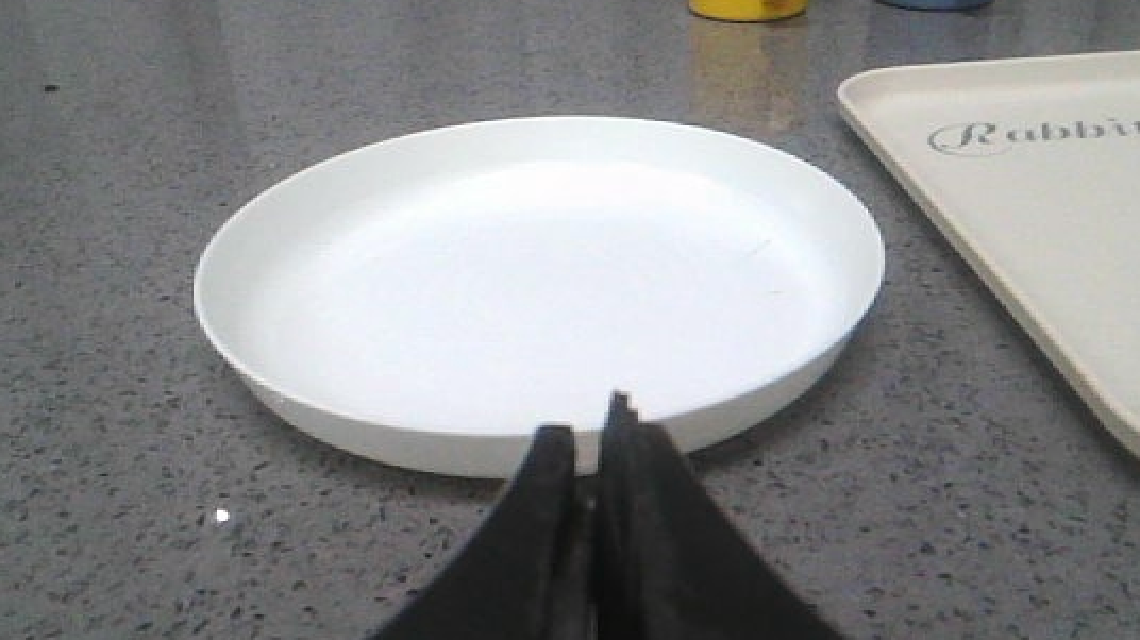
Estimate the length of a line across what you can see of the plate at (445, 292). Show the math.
Real size ≈ 17.0 cm
Edges: (200, 321), (881, 270)
Apparent size = √((881 − 200)² + (321 − 270)²) = 683 px
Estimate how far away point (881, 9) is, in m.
0.577
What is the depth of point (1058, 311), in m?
0.280
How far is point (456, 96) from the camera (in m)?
0.472
